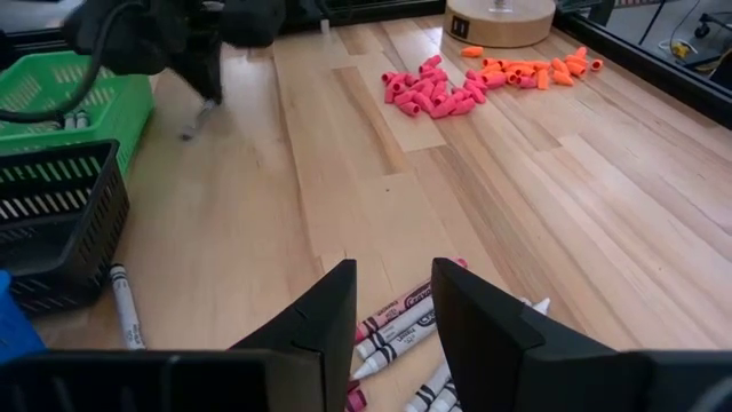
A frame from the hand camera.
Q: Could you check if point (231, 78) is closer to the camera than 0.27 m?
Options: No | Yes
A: No
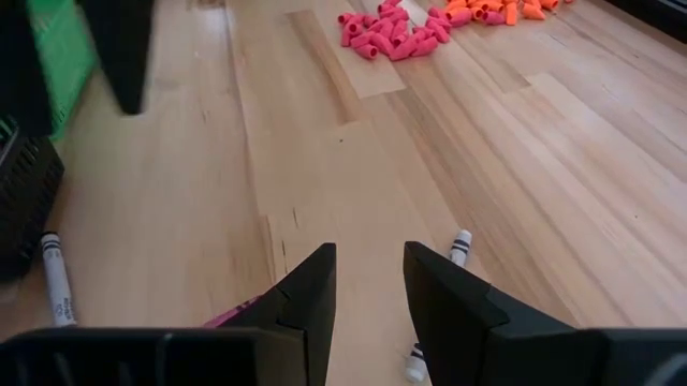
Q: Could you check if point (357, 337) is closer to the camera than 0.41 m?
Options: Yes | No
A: Yes
